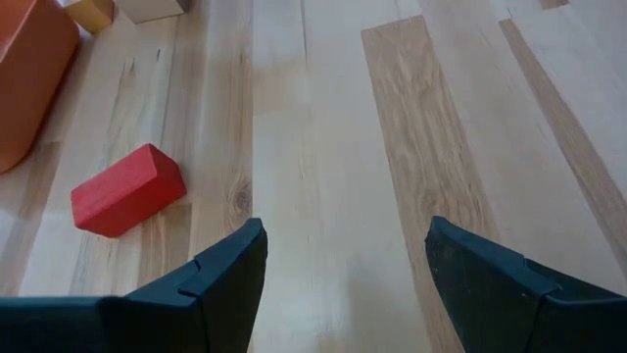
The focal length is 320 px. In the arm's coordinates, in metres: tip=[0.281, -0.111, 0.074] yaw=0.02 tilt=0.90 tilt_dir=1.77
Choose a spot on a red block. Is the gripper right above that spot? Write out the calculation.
Red block: at (127, 189)
Spot straight below the gripper: (364, 280)
Gap right in the picture ≈ -0.139 m
Gap up in the picture ≈ 0.055 m
Picture right, in the arm's axes = (cos(yaw), sin(yaw)) = (cos(0.02), sin(0.02)) = (1.000, 0.020)
Picture up, in the arm's axes = (-sin(yaw), cos(yaw)) = (-0.020, 1.000)
Move = gap right * picture right + gap up * picture up = -0.139 * (1.000, 0.020) + 0.055 * (-0.020, 1.000) = (-0.140, 0.052) m
Target = tip + move = (0.281, -0.111) + (-0.140, 0.052) = (0.141, -0.059) m
Distance to move = sqrt((-0.140)^2 + 0.052^2) = 0.149 m
Lined up (within 0.02 m)? 0.149 >= 0.02, so no
